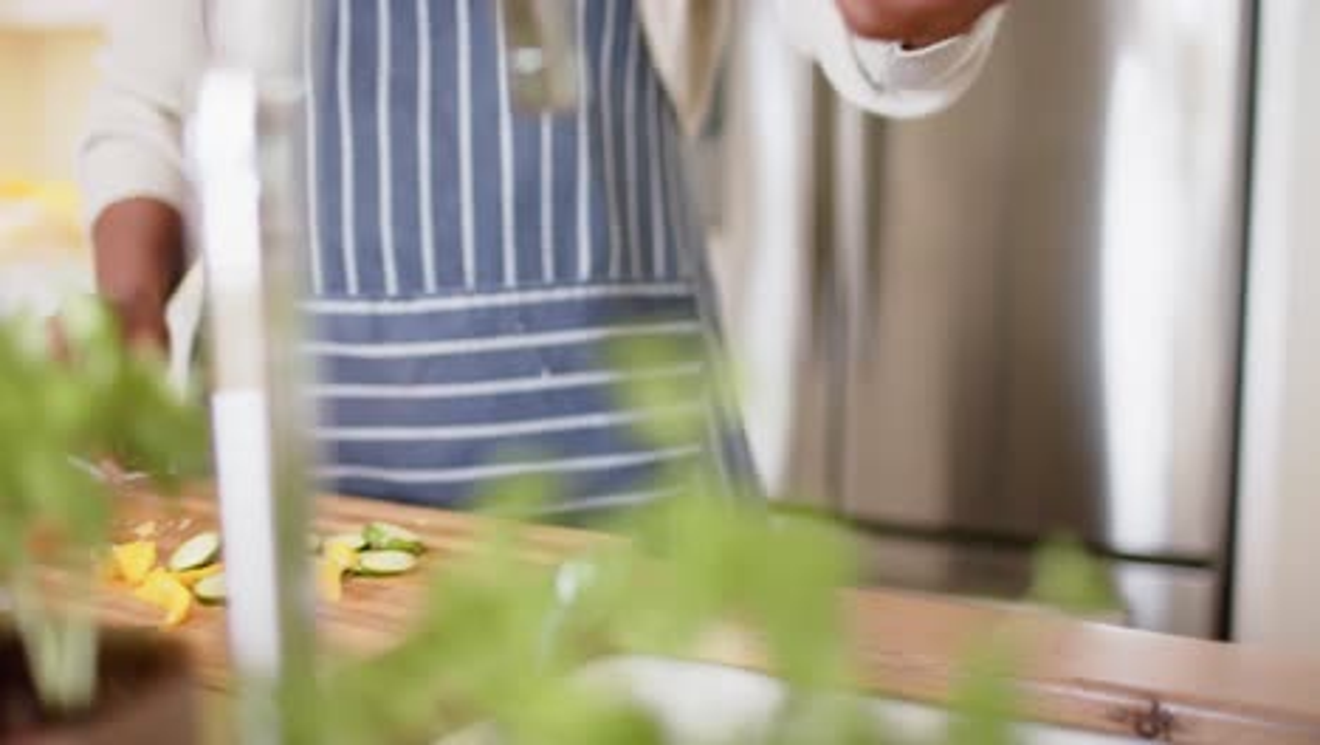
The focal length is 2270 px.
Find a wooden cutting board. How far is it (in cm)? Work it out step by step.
Position in the image: (339, 619)
Opposite edges: (102, 596), (599, 540)
Apparent size = sqrt((599 - 102)^2 + (596 - 540)^2) = 500 px
Real size: about 40.0 cm
Distance from the camera = focal length * real size / apparent size = 2270 * 40.0 / 500 = 181.6 cm
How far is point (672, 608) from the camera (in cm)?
99.4
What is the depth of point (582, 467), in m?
2.316
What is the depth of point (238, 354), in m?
1.234
